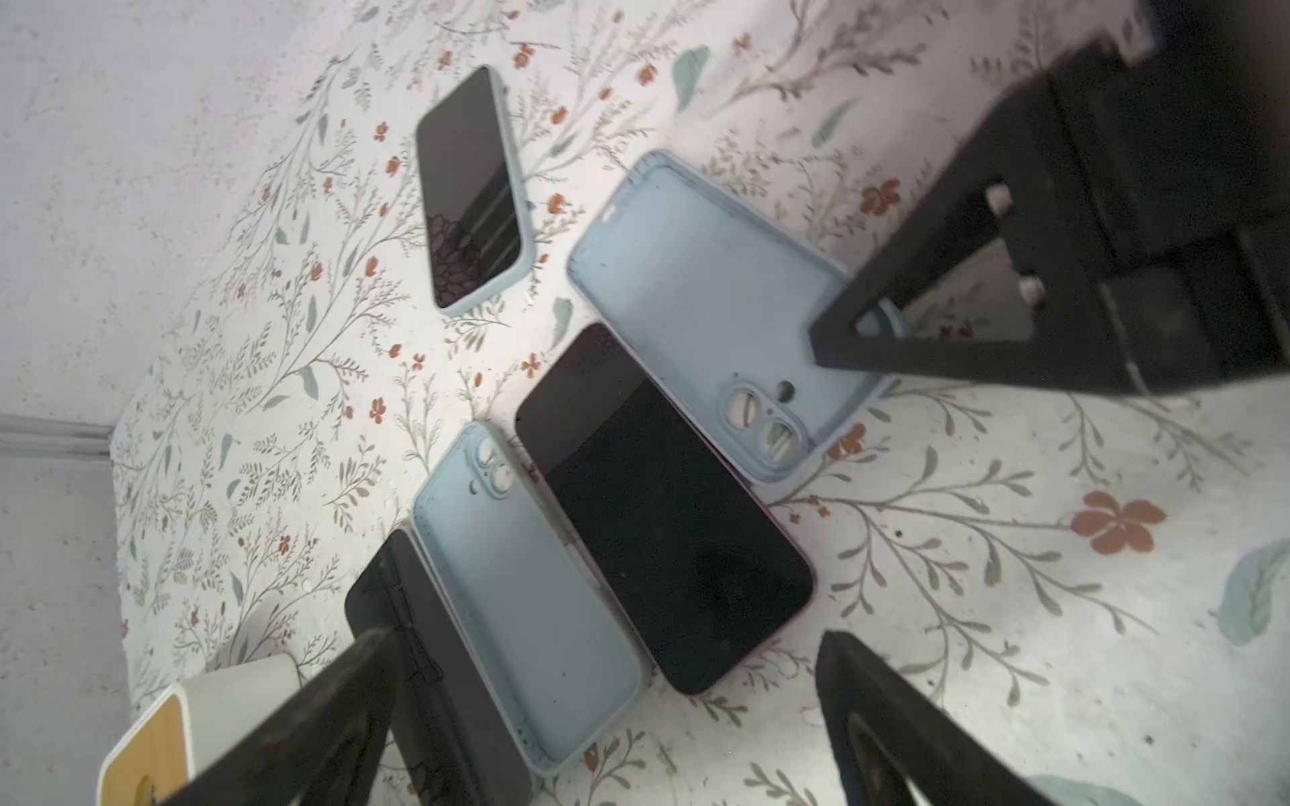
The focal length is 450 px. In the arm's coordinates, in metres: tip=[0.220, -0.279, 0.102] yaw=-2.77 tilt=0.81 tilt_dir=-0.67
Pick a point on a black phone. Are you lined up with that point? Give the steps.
Black phone: pixel (662, 517)
Where the gripper would land if lowered vertically: (726, 584)
Offset right in the image ≈ -0.026 m
Offset up in the image ≈ 0.023 m
Image right, in the arm's axes = (cos(yaw), sin(yaw)) = (cos(-2.77), sin(-2.77)) = (-0.932, -0.363)
Image up, in the arm's axes = (-sin(yaw), cos(yaw)) = (0.363, -0.932)
Move = offset right × image right + offset up × image up = -0.026 × (-0.932, -0.363) + 0.023 × (0.363, -0.932) = (0.033, -0.012) m
Goal = tip + move = (0.220, -0.279) + (0.033, -0.012) = (0.253, -0.291) m
Distance to move = √(0.033² + (-0.012)²) = 0.035 m
Lined up (within 0.02 m)? 0.035 ≥ 0.02, so no
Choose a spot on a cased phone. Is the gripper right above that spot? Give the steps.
Cased phone: pixel (472, 188)
Where the gripper would land if lowered vertically: (726, 584)
Offset right in the image ≈ -0.141 m
Offset up in the image ≈ 0.204 m
Image right, in the arm's axes = (cos(yaw), sin(yaw)) = (cos(-2.77), sin(-2.77)) = (-0.932, -0.363)
Image up, in the arm's axes = (-sin(yaw), cos(yaw)) = (0.363, -0.932)
Move = offset right × image right + offset up × image up = -0.141 × (-0.932, -0.363) + 0.204 × (0.363, -0.932) = (0.205, -0.139) m
Goal = tip + move = (0.220, -0.279) + (0.205, -0.139) = (0.425, -0.418) m
Distance to move = √(0.205² + (-0.139)²) = 0.248 m
Lined up (within 0.02 m)? 0.248 ≥ 0.02, so no
